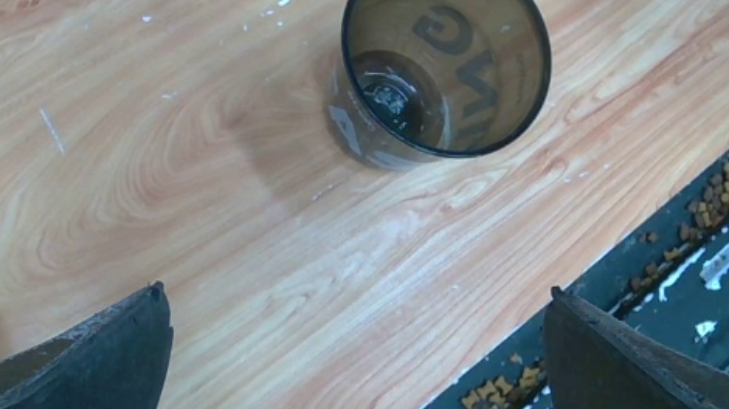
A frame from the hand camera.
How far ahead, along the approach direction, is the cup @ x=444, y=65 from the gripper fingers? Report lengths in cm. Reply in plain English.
Only counting the approach direction, the cup @ x=444, y=65 is forward of the fingertip plane by 19.6 centimetres.

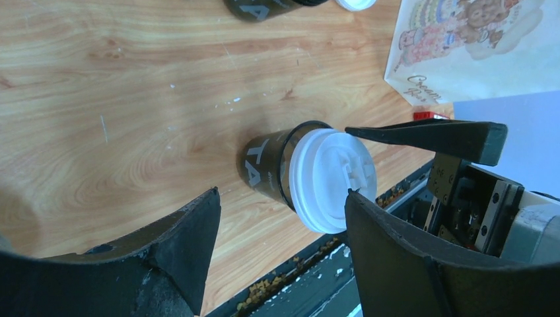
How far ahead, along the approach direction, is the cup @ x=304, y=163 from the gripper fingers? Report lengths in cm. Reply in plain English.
Only counting the approach direction, the cup @ x=304, y=163 is forward of the fingertip plane by 5.6 centimetres.

